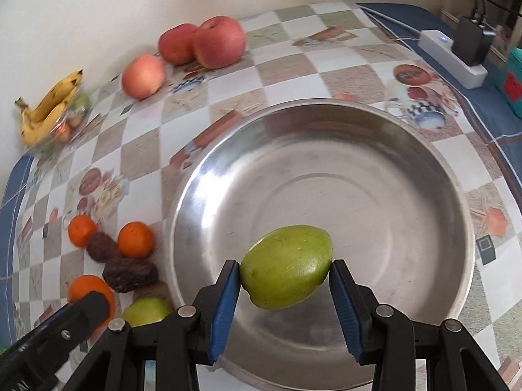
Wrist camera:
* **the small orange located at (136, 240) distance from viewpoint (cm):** 18.0
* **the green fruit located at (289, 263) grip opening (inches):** 1.9
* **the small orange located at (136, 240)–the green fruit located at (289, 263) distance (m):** 0.151
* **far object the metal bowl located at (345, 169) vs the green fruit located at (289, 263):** metal bowl
